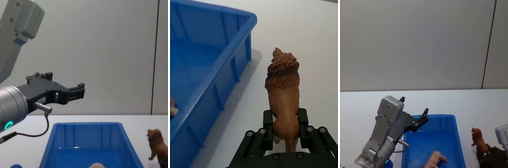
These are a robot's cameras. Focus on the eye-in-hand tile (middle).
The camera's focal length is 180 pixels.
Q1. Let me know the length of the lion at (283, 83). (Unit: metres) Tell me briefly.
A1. 0.079 m.

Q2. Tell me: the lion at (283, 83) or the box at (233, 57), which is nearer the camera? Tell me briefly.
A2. Pretty sure it's the lion.

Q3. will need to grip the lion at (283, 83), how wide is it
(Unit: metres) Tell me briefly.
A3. 0.029 m, roughly.

